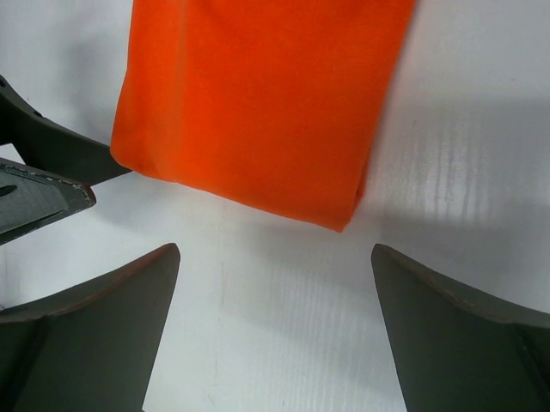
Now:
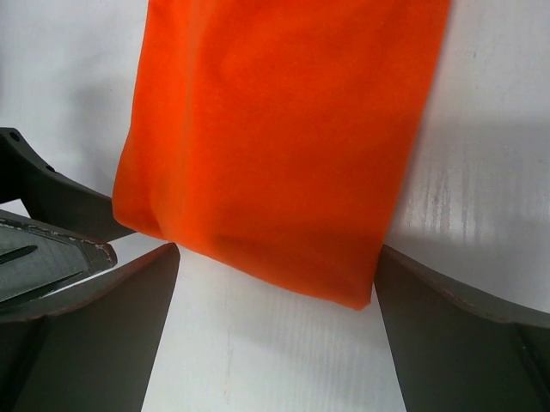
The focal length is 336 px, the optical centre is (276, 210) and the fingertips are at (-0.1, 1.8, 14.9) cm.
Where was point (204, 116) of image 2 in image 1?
[197, 49]
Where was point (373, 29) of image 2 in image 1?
out of view
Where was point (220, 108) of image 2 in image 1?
[213, 41]
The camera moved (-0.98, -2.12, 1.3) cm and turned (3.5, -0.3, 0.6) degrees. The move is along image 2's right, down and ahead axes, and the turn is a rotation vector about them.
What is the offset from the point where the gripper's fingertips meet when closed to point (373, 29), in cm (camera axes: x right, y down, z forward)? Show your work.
Match in image 1: out of view, so can't triangulate
Depth ≈ 13.8 cm
Right of the camera = (x - centre x) * depth / focal length = (373 - 276) * 13.8 / 336 = 4.0 cm
Down from the camera = (y - centre y) * depth / focal length = (29 - 210) * 13.8 / 336 = -7.4 cm
From the fingertips = (right, down, depth) - fingertips = (4.0, -7.4, 13.8) - (-0.1, 1.8, 14.9) = (4.1, -9.2, -1.1) cm
Is that point where the fingertips would close? no
